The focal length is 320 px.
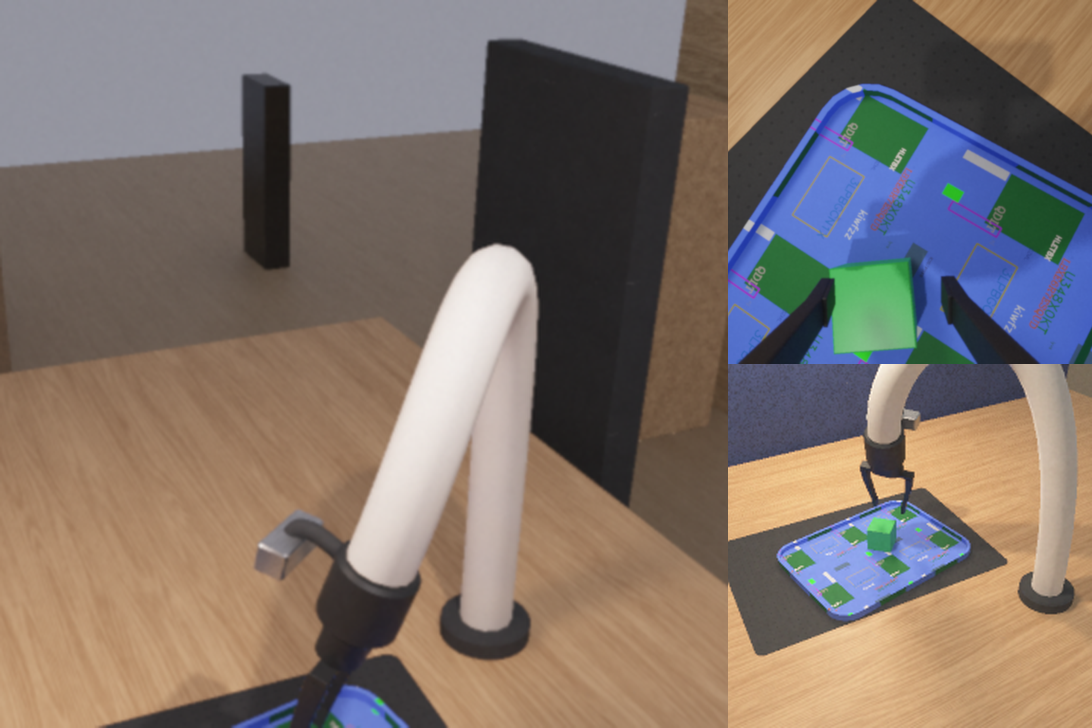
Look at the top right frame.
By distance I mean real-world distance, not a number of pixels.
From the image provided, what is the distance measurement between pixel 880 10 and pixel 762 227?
192 mm

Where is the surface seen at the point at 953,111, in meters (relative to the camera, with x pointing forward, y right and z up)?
(0.243, 0.032, 0.052)

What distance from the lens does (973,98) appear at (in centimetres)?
24.5

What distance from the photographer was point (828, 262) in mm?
223

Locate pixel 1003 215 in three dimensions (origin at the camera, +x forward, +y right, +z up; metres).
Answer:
(0.226, 0.064, -0.023)

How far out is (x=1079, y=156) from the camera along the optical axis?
0.770 ft

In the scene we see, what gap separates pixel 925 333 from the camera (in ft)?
0.700

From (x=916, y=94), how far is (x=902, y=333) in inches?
6.51

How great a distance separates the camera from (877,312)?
6.85 inches

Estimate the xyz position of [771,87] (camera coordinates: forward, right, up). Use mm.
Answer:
(251, -110, 75)

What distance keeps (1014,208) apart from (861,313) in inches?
4.83

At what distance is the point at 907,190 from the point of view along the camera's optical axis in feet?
0.756

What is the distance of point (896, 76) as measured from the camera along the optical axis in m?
0.250

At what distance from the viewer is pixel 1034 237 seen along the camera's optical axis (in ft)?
0.730

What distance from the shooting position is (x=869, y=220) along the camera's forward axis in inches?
8.95
